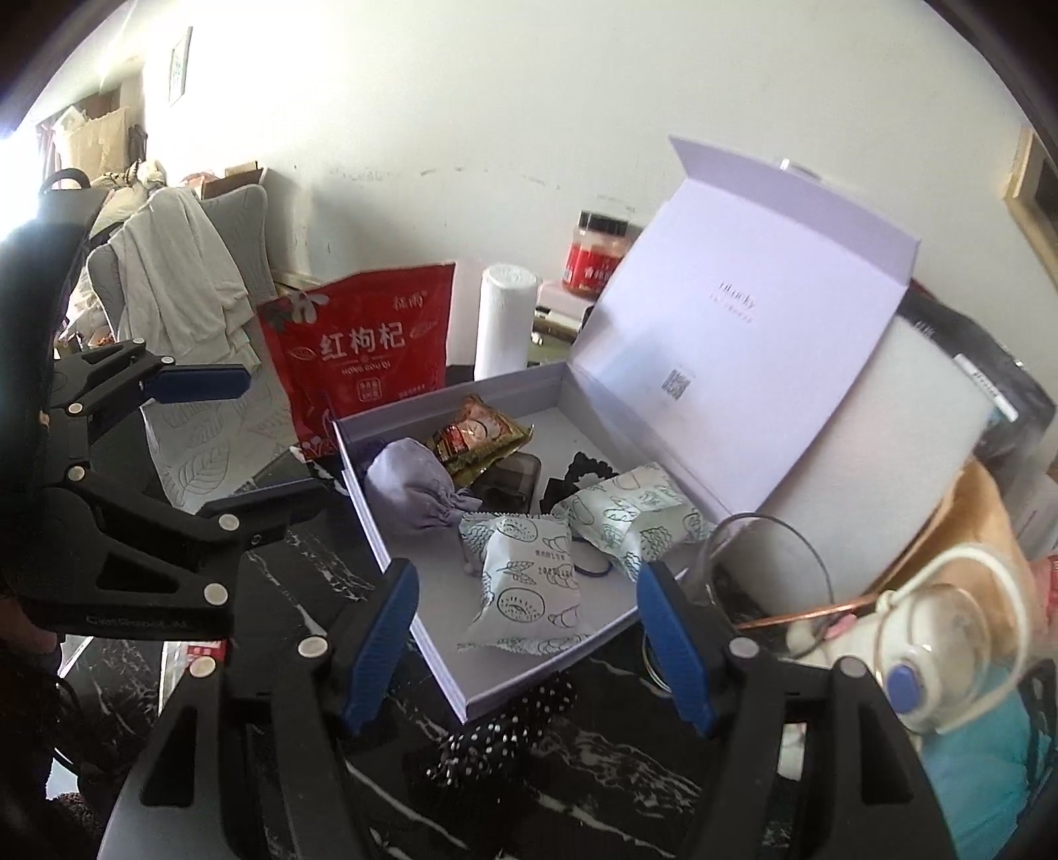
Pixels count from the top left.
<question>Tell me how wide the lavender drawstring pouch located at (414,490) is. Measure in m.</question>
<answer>0.067 m</answer>
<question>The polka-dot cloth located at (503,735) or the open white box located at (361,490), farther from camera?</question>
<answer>the open white box</answer>
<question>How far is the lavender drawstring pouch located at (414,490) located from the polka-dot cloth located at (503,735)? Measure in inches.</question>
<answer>6.2 in</answer>
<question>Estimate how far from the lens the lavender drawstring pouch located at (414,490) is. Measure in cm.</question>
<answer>24.8 cm</answer>
